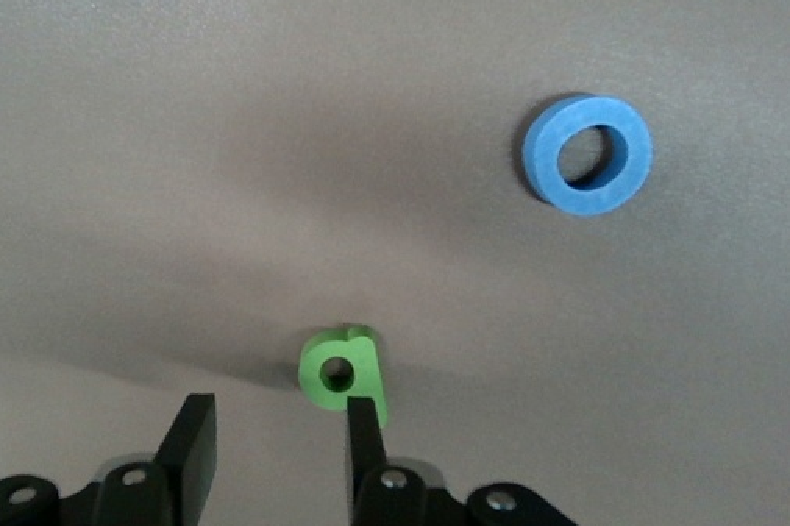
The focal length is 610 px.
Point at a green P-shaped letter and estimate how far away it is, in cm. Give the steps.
Pixel: (338, 364)
Opposite edges: (301, 386), (380, 373)
Size in the image = √((380 − 301)² + (386 − 373)²) = 80 px
True size ≈ 2.4 cm
Distance = focal length × true size ÷ size in the image = 610 × 2.4 ÷ 80 = 18.3 cm
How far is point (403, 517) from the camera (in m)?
0.104
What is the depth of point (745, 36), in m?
0.162
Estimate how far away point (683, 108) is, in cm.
16.7
